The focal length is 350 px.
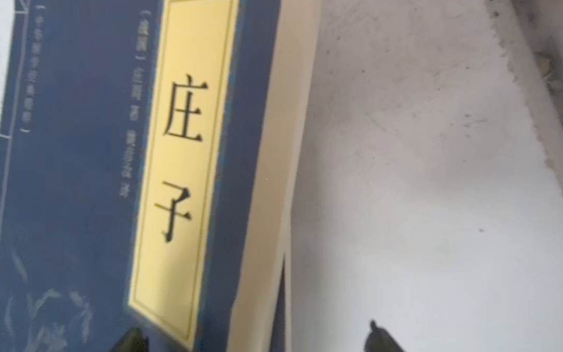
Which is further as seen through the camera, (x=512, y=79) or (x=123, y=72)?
(x=512, y=79)

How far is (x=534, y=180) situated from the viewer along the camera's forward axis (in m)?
0.13

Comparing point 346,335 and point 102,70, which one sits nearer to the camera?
point 102,70

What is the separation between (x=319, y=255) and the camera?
5.98 inches

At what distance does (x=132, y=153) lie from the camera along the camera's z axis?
4.06 inches

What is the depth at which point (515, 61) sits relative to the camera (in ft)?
0.44

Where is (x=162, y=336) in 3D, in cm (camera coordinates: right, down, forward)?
(-3.3, 4.0, 9.6)

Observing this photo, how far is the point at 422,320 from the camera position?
14.4cm

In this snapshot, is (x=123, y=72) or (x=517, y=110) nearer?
(x=123, y=72)

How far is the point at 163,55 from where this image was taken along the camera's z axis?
0.315 feet

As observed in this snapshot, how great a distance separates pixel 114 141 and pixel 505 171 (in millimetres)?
136

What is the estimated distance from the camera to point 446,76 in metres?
0.14

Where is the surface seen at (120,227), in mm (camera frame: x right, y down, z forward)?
(-50, 15, 106)

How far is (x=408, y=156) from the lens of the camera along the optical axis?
0.14 m

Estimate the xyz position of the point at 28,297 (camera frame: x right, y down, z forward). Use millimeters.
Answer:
(-99, 44, 131)

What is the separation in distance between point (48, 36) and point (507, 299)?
193 millimetres

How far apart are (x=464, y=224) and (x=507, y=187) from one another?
0.062 feet

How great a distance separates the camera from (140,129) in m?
0.10

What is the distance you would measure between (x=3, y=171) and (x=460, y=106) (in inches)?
7.36

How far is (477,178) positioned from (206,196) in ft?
0.33

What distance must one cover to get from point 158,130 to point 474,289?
0.12 meters
